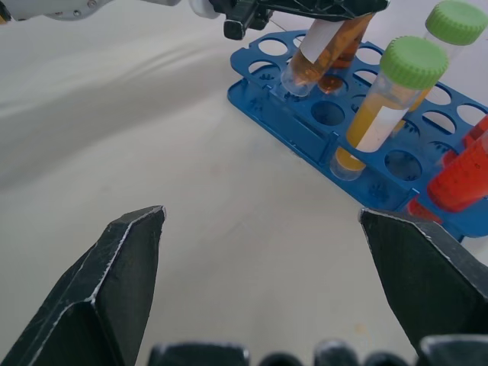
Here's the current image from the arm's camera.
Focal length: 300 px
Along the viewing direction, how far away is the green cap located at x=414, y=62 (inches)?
6.3 in

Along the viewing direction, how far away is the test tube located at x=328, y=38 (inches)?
8.2 in

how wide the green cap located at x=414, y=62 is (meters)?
0.032 m

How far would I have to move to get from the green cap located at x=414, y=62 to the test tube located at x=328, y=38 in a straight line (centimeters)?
6.9 cm

